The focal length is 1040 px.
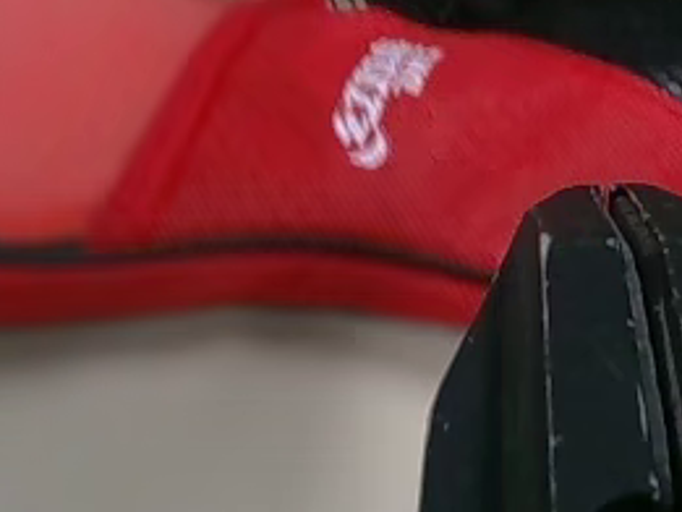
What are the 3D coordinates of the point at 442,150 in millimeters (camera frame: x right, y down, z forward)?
(21, -22, 210)

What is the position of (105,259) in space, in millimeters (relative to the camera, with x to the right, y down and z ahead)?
(-43, 0, 203)

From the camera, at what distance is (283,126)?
0.21 m

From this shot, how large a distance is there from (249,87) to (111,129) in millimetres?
32

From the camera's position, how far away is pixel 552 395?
0.209 ft

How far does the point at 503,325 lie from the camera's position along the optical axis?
73 millimetres

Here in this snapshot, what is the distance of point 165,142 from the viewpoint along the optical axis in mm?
217

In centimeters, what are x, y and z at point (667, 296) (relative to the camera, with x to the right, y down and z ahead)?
(2.3, 0.3, 7.0)

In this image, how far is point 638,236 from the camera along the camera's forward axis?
0.251 ft

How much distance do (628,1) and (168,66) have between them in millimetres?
106

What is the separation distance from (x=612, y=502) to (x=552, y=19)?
0.19 meters

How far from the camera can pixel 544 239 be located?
0.252 feet

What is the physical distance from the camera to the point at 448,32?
0.816ft

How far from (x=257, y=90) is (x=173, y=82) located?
0.02 m

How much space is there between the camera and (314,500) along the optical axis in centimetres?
20.0

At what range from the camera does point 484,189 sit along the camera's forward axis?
20.4 cm
